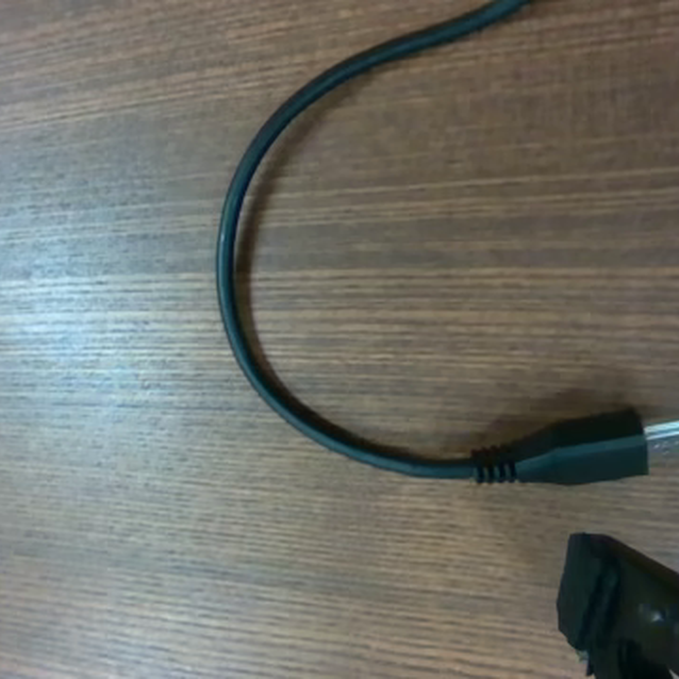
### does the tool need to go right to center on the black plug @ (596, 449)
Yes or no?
yes

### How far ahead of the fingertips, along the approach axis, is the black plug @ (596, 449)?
About 5.6 centimeters along the axis.

